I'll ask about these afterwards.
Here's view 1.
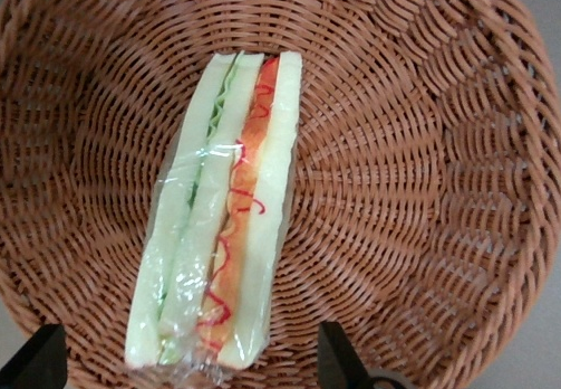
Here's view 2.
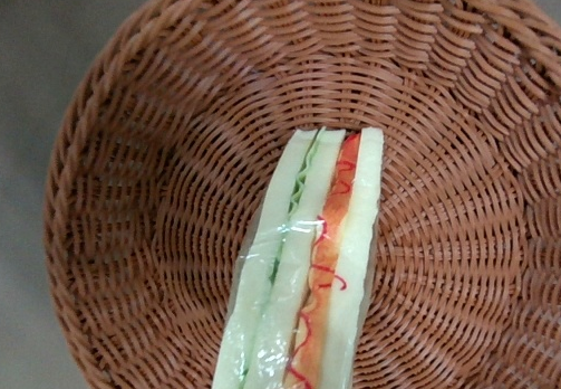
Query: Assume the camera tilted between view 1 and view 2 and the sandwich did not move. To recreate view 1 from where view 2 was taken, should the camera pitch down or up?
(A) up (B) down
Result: B
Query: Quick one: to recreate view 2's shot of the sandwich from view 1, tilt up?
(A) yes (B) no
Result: A
